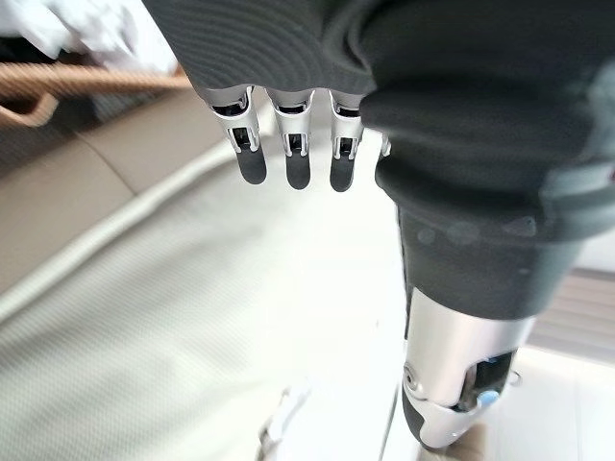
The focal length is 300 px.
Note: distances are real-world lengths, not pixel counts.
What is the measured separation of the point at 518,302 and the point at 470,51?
4.9 cm

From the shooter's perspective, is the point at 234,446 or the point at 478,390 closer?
the point at 478,390

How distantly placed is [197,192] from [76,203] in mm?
135

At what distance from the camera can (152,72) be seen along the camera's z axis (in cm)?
44.1

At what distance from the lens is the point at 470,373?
78 mm

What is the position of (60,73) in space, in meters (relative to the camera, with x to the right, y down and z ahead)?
(-0.274, -0.188, 0.319)

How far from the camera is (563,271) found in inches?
2.44

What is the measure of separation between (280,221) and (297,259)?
56 mm

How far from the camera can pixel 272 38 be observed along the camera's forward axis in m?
0.066

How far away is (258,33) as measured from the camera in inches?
2.60

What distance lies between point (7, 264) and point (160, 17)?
361 millimetres

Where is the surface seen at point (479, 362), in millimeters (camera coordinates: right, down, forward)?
(40, 28, 76)

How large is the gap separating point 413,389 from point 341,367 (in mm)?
414

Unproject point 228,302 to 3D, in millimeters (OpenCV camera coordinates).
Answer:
(-94, 56, 322)

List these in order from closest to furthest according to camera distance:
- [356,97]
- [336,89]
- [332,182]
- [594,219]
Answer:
[594,219] → [336,89] → [356,97] → [332,182]

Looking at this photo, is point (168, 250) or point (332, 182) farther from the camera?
point (168, 250)

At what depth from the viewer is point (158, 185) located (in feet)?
1.397

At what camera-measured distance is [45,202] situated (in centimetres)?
33.0

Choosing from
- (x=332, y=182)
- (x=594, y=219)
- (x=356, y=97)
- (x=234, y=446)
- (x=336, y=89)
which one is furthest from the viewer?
(x=234, y=446)

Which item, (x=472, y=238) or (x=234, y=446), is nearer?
(x=472, y=238)

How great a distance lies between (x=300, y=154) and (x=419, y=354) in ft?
0.403

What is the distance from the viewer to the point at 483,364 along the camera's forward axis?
0.076 metres

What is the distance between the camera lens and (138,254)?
0.334m
